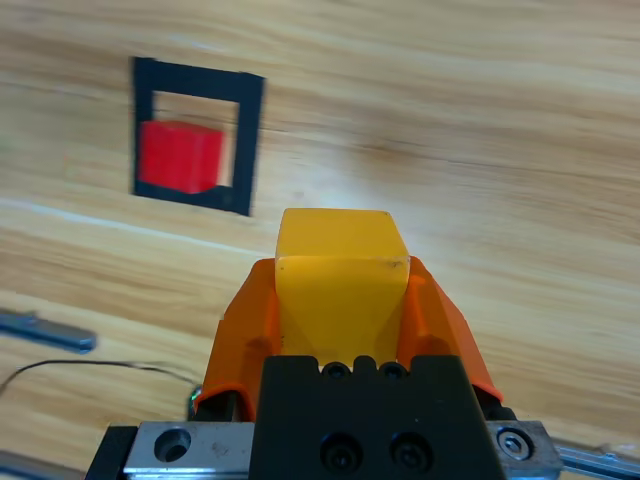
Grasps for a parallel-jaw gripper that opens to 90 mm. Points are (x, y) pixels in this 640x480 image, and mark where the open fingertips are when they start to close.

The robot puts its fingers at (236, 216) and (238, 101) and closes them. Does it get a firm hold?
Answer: No

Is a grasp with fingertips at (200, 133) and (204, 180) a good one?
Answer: No

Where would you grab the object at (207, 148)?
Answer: [[162, 113], [213, 197]]

